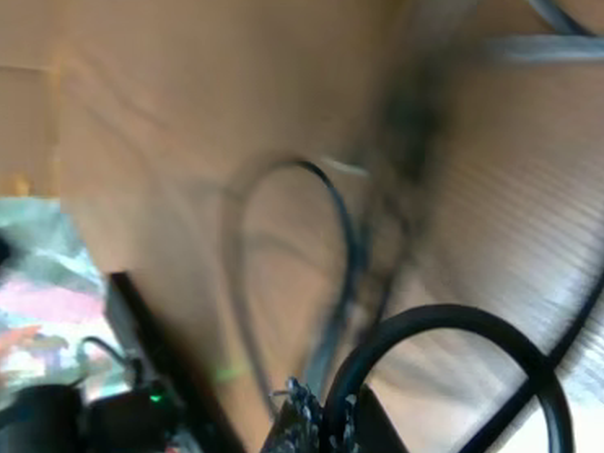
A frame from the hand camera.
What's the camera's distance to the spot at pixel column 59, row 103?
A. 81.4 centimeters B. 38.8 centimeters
A
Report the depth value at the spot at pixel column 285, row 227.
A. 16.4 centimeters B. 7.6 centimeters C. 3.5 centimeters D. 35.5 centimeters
D
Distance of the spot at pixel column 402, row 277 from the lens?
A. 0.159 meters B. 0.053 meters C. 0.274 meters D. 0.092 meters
C
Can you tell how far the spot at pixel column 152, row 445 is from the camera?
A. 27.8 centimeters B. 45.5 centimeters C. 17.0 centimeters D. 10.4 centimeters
B
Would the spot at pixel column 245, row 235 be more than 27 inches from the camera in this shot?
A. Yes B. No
B
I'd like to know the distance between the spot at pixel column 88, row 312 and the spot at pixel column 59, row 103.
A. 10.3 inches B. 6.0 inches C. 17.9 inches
C
